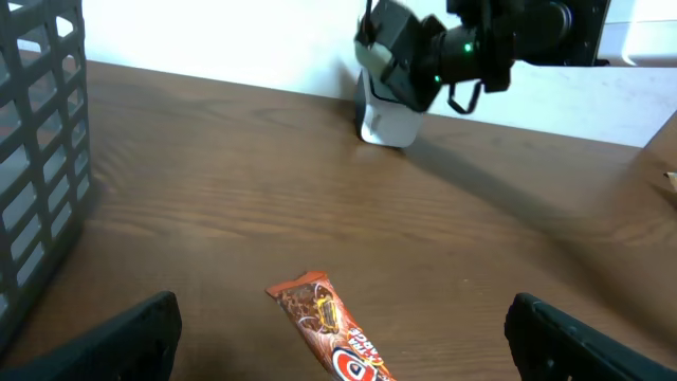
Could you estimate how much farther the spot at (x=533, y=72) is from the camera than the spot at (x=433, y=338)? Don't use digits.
three hundred eighty-two millimetres
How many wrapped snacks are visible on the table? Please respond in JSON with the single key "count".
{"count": 1}
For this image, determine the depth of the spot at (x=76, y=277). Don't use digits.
two hundred forty-seven millimetres
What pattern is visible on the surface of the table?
Brown wood grain
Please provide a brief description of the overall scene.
A tabletop is seen between two dark gripper fingers, with a packaged item lying near the bottom centre and part of a dark perforated container at the left. In the background, a dark robotic arm with small green lights stands near a white object. A pale, bright surface lies beyond the table.
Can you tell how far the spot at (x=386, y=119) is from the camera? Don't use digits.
four hundred ninety-five millimetres
